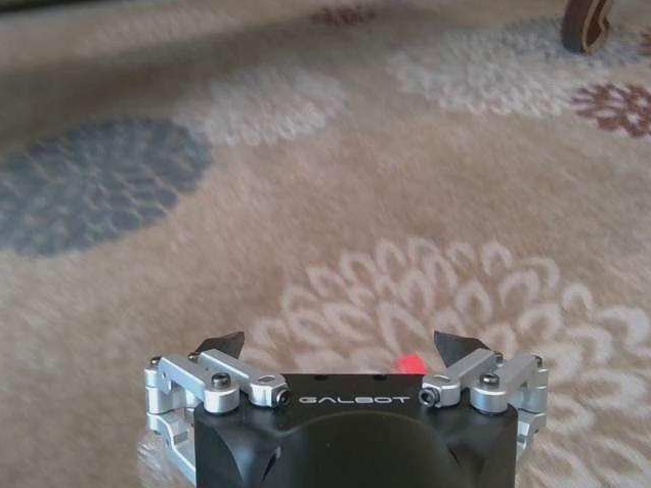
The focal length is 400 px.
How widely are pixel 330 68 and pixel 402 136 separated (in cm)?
32.6

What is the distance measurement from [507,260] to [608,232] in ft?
0.476

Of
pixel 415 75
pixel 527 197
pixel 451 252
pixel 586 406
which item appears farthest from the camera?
pixel 415 75

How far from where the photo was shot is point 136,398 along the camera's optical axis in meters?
0.372

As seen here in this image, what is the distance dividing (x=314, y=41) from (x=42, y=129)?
65.4cm

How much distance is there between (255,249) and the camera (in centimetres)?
50.7

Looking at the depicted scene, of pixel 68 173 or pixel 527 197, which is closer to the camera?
pixel 527 197

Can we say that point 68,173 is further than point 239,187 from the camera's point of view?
Yes

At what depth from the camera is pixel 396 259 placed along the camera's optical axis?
1.589 ft

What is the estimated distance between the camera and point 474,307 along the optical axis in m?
0.431

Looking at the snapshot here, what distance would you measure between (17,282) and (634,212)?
0.788 meters

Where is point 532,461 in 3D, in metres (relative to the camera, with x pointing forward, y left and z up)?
(0.321, -0.167, -0.176)

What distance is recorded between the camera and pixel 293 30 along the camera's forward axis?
3.615ft

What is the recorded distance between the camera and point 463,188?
0.575m

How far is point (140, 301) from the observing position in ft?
1.492

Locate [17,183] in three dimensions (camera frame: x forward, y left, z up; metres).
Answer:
(0.633, 0.494, 0.097)

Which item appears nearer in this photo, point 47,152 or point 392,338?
point 392,338

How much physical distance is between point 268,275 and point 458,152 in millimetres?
371

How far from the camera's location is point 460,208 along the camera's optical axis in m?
0.546

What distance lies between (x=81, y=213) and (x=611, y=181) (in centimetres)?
76.4

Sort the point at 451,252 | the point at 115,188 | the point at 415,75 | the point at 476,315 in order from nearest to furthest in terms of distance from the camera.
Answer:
the point at 476,315, the point at 451,252, the point at 115,188, the point at 415,75

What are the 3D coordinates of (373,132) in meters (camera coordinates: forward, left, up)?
(0.695, -0.082, 0.193)

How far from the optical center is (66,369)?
1.301 ft
